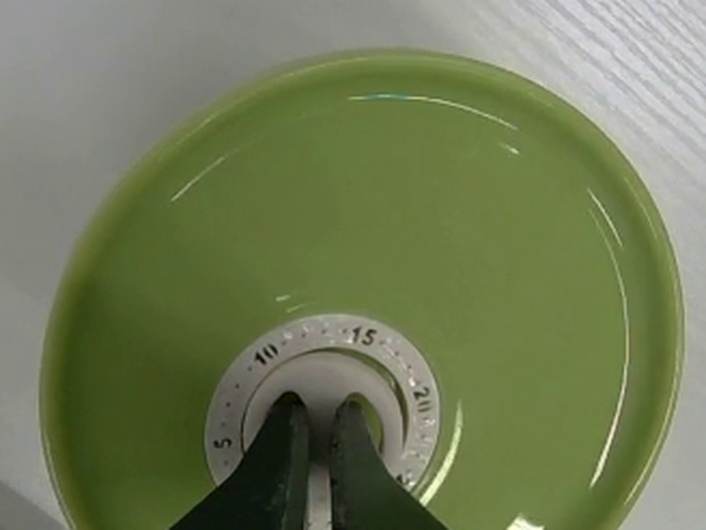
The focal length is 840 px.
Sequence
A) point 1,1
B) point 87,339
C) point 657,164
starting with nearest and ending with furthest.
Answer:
1. point 87,339
2. point 1,1
3. point 657,164

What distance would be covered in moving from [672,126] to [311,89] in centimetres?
12.4

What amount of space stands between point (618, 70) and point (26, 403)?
0.579ft

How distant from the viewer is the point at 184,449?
0.473 feet

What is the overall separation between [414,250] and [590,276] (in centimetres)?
3.2

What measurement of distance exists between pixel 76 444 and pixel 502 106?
3.56 inches

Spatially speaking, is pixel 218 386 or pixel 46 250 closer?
pixel 218 386

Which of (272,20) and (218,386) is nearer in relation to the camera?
(218,386)

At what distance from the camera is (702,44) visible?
0.712 feet

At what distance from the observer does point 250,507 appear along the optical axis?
0.308 ft

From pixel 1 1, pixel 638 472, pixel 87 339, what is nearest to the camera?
pixel 87 339

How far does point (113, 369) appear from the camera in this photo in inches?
5.48

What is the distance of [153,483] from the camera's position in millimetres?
145

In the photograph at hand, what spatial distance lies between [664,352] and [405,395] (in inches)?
1.90

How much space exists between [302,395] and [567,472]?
0.053 metres

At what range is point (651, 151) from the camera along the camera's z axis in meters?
0.221

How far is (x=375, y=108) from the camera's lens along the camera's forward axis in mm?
135

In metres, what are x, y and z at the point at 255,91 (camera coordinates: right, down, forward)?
(-0.015, -0.027, 0.132)

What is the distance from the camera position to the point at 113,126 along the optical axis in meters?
0.208

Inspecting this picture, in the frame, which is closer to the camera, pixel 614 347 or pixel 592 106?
pixel 614 347

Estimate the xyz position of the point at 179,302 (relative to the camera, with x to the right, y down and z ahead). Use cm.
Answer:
(-2.9, 0.6, 13.9)

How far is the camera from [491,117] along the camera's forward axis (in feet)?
0.456

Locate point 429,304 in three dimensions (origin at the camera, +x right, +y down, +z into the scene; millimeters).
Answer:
(13, 7, 145)
